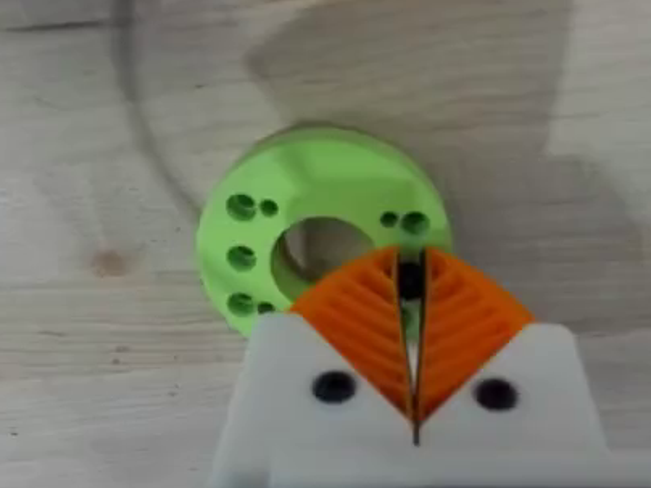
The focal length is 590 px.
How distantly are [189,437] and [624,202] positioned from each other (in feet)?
0.69

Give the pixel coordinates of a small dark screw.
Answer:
[406, 279]

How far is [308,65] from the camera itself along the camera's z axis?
0.19 metres

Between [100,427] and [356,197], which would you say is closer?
[356,197]

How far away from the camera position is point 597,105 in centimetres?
18.9

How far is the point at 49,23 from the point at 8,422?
0.582ft

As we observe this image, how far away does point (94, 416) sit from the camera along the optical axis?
27.3 cm

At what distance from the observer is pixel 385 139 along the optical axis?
20.3 cm

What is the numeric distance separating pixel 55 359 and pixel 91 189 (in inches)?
3.25

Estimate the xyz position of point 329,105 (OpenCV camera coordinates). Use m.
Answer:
(0.002, -0.047, 0.199)

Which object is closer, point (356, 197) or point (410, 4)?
point (410, 4)

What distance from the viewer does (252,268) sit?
0.21 metres

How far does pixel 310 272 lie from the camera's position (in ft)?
0.75

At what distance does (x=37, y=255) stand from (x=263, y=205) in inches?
3.65

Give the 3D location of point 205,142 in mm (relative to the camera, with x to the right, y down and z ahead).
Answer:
(-41, -35, 210)

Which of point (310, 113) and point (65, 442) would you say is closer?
point (310, 113)

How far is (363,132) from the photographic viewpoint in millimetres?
201

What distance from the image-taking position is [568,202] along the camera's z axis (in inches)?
8.11
